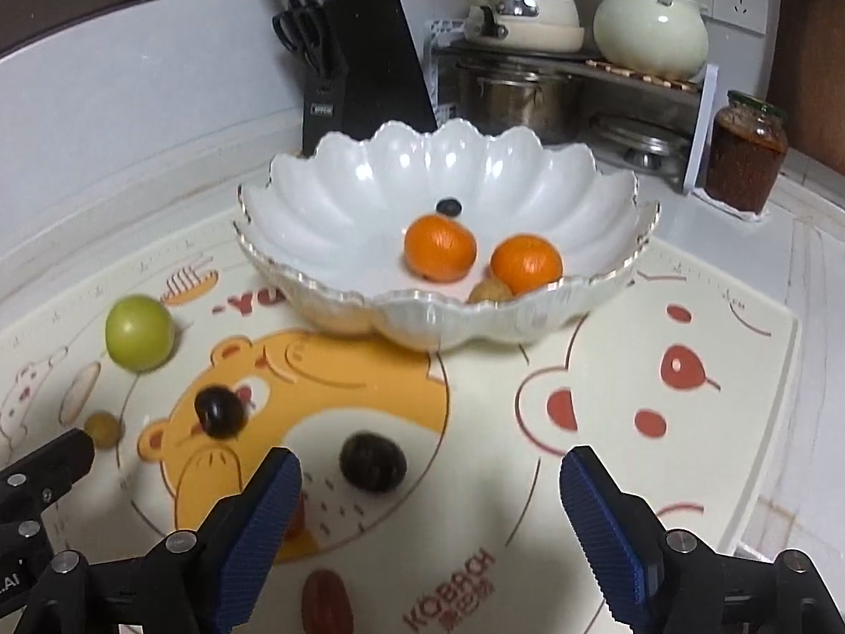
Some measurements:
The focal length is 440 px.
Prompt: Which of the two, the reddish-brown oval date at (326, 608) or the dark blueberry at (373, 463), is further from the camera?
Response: the dark blueberry

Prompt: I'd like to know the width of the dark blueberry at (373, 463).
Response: roughly 0.029 m

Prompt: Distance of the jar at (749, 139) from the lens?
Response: roughly 0.372 m

